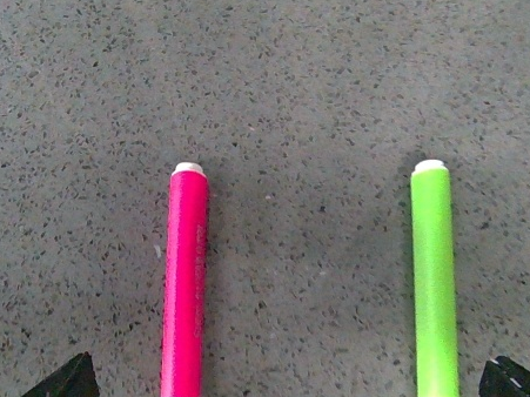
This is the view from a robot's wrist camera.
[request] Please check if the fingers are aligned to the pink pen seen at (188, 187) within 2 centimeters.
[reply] Nope.
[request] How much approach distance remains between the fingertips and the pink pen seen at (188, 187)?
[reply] 10.7 centimeters.
